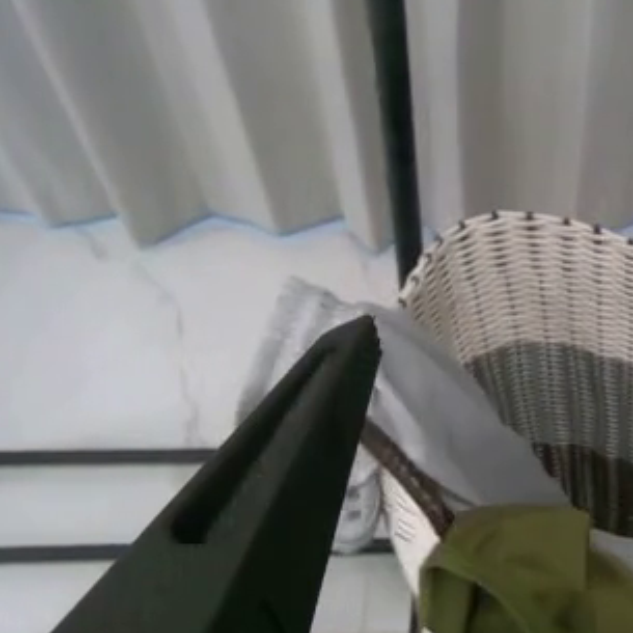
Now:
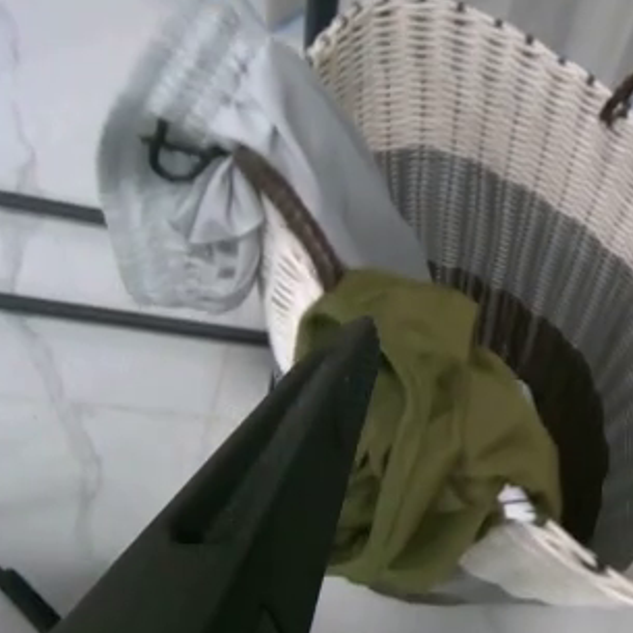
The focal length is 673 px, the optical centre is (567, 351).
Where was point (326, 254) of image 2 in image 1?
[435, 503]
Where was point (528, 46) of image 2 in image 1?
[597, 235]
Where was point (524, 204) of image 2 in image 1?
[623, 375]
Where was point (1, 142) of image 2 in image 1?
[170, 404]
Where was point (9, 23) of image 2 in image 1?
[172, 302]
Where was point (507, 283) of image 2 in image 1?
[622, 451]
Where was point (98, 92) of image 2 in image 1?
[242, 342]
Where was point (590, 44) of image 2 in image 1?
out of view
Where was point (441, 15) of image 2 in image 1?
[513, 226]
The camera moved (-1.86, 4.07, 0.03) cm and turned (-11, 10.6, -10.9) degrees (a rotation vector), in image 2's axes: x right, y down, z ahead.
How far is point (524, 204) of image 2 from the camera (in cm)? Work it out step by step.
Match in image 1: (623, 375)
Lens distortion: small
Corrected for the turn = (623, 375) rotated by (11, -10.6, 10.9) degrees = (505, 244)
Shift in y = 244 - 204 = 40 px
Pixels from centre = 244 - 351 = -107 px
Depth = (focal length · move down - pixels from centre · move ahead) / shift = (673 · 4.07 - (-107) · 0.03) / 40 = (2739.11 - (-3.21)) / 40 = 2742.32 / 40 = 68.6 cm
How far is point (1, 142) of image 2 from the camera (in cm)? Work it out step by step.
Match in image 1: (170, 404)
Lens distortion: too large to triangulate
Estimated depth ≈ 84.6 cm
